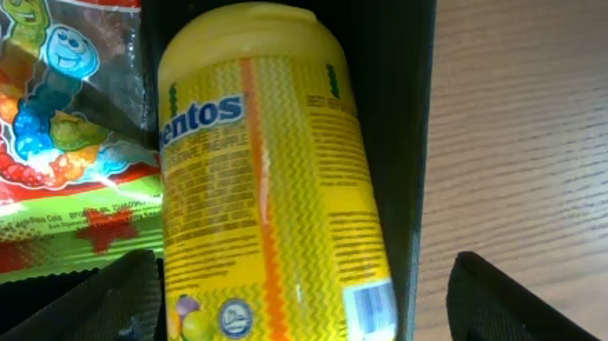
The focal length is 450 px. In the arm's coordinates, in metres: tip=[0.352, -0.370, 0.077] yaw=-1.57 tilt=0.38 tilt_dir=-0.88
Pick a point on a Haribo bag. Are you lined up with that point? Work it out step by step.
Haribo bag: pixel (10, 187)
Where the gripper would land: (295, 275)
Gap right in the image ≈ -0.069 m
Gap up in the image ≈ 0.004 m
Image right, in the arm's axes = (cos(yaw), sin(yaw)) = (cos(-1.57), sin(-1.57)) = (0.001, -1.000)
Image up, in the arm's axes = (-sin(yaw), cos(yaw)) = (1.000, 0.001)
Move = gap right × image right + gap up × image up = -0.069 × (0.001, -1.000) + 0.004 × (1.000, 0.001) = (0.004, 0.069) m
Target = tip + move = (0.352, -0.370) + (0.004, 0.069) = (0.356, -0.301) m
Length of the move = √(0.004² + 0.069²) = 0.069 m
Lined up (within 0.02 m)? 0.069 ≥ 0.02, so no
